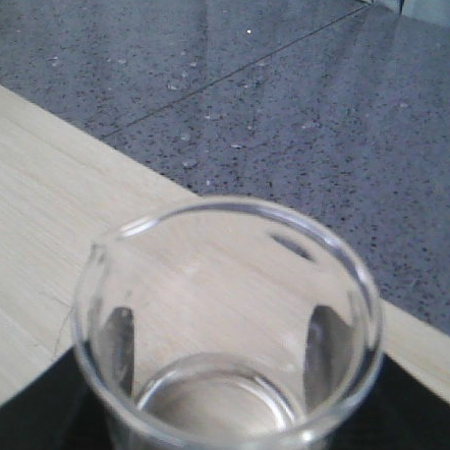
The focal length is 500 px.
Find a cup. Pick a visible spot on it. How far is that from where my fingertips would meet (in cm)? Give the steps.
Where the fingertips would meet: at (229, 342), depth ~ 11.7 cm
Cup: at (226, 320), depth ~ 12.3 cm
Forward = object depth - fingertip depth = 12.3 - 11.7 = 0.6 cm
Right of the fingertips ~ -0.1 cm
Down from the fingertips ~ -0.4 cm
Distance = sqrt(forward**2 + right**2 + down**2) = sqrt(0.6**2 + (-0.1)**2 + (-0.4)**2) = 0.7 cm
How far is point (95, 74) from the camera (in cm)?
30.7
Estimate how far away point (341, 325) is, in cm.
9.5
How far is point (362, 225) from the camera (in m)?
0.21
